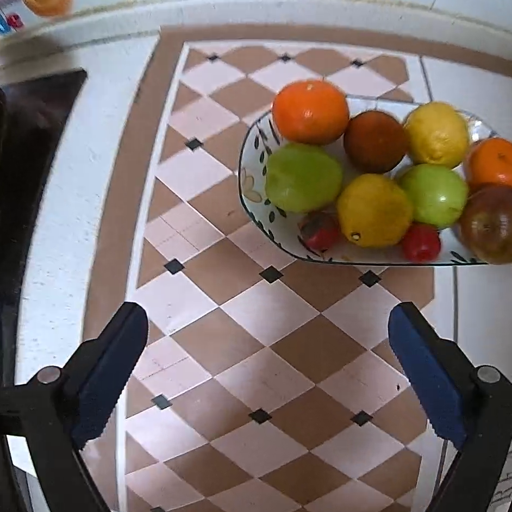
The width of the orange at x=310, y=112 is 62 millimeters.
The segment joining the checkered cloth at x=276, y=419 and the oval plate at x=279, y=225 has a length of 163 millimeters.
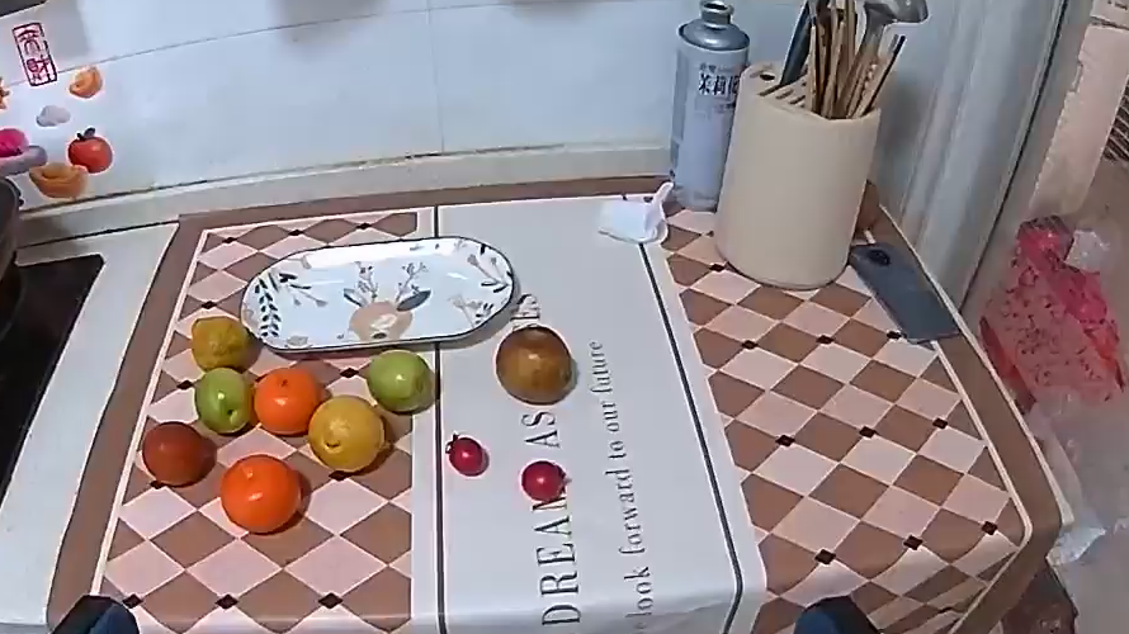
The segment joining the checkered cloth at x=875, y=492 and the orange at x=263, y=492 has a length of 517 millimeters.
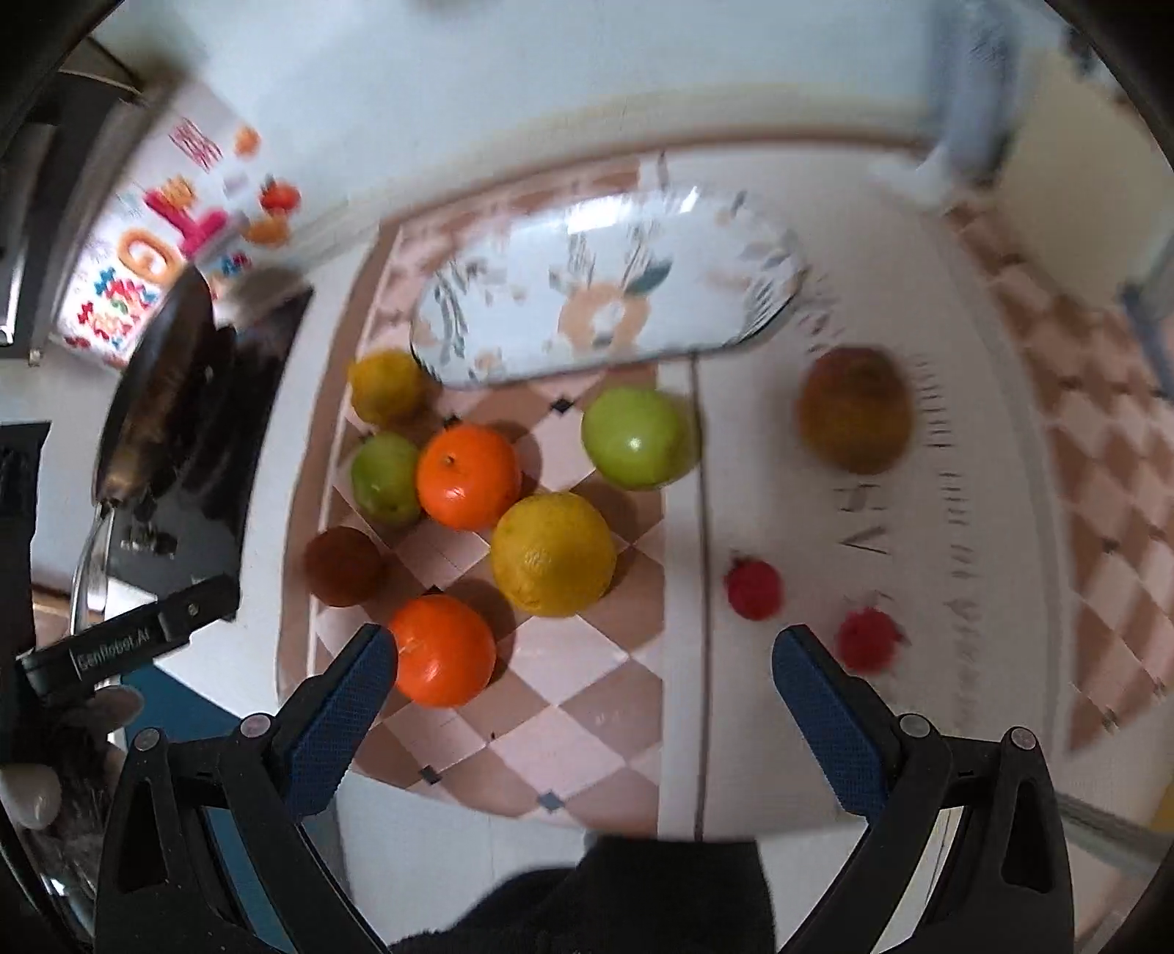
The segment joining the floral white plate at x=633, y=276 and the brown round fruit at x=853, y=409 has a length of 185 millimeters.
